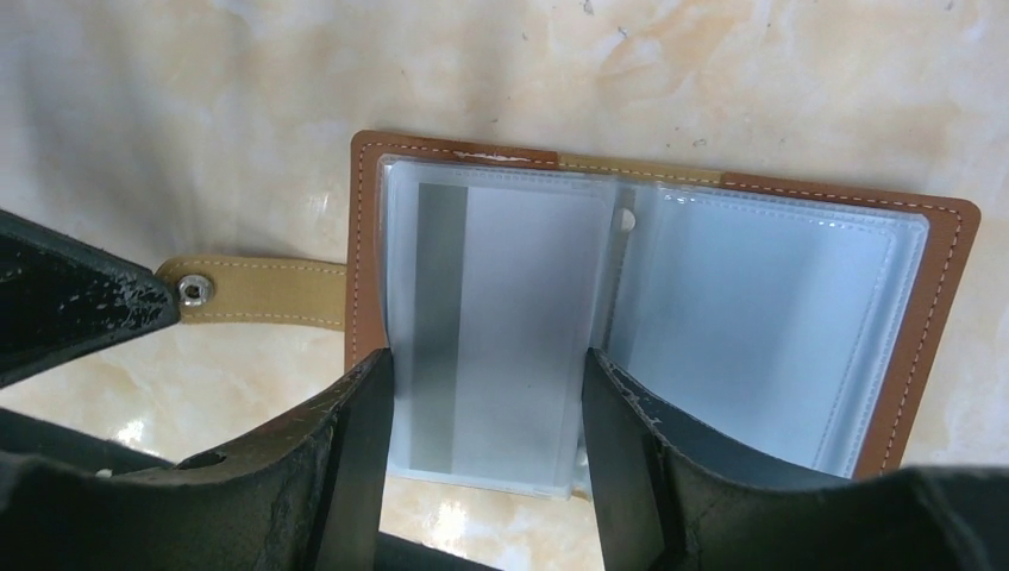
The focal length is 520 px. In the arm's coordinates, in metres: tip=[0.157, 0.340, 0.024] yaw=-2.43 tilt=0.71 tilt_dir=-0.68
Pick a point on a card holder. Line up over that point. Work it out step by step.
Card holder: pixel (758, 288)
Going straight down, the gripper lands at: (491, 360)
Error right in the image ~ 0.071 m
Error up in the image ~ 0.023 m
Image right, in the arm's axes = (cos(yaw), sin(yaw)) = (cos(-2.43), sin(-2.43)) = (-0.757, -0.653)
Image up, in the arm's axes = (-sin(yaw), cos(yaw)) = (0.653, -0.757)
Move = error right * image right + error up * image up = 0.071 * (-0.757, -0.653) + 0.023 * (0.653, -0.757) = (-0.039, -0.064) m
Target = tip + move = (0.157, 0.340) + (-0.039, -0.064) = (0.118, 0.276) m
Distance to move = sqrt((-0.039)**2 + (-0.064)**2) = 0.075 m
Already lined up (within 0.02 m)? 0.075 >= 0.02, so no
